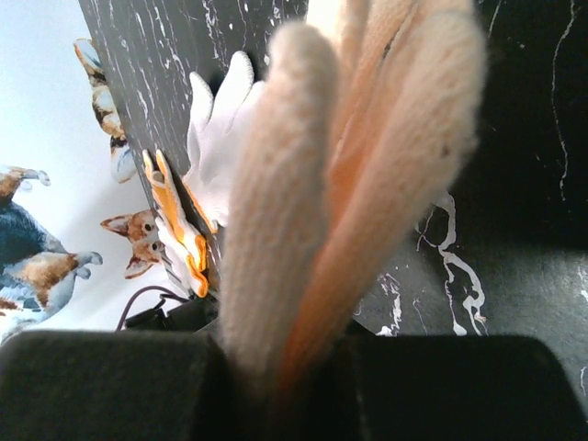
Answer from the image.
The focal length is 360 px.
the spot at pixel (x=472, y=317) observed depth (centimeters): 16.6
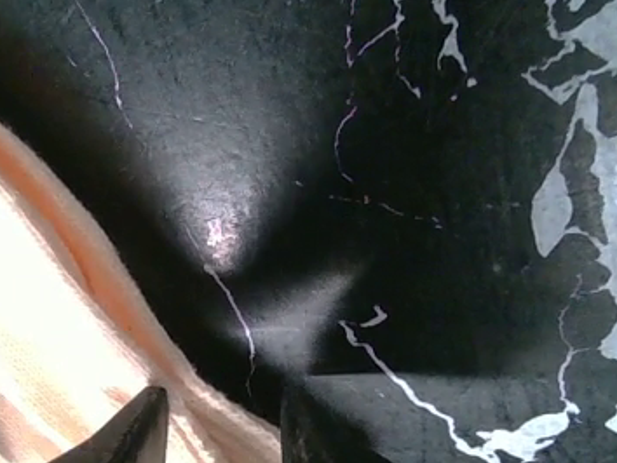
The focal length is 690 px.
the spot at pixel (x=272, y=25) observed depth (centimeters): 12.0
